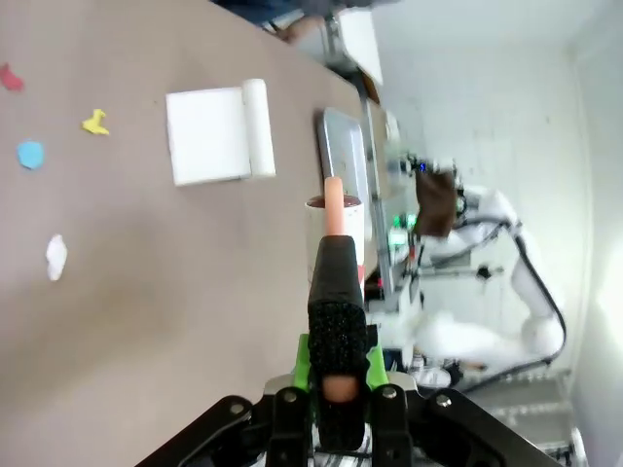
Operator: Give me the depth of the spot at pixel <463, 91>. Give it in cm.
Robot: Roughly 317.6 centimetres.
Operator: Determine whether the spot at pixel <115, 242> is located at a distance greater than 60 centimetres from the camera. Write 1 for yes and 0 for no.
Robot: 0
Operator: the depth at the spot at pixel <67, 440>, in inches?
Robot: Roughly 8.1 inches.
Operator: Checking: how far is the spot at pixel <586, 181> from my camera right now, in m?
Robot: Roughly 2.780 metres.
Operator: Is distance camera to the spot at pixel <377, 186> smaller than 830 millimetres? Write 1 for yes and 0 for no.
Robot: 0
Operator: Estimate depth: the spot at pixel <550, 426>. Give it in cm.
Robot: Roughly 255.1 centimetres.
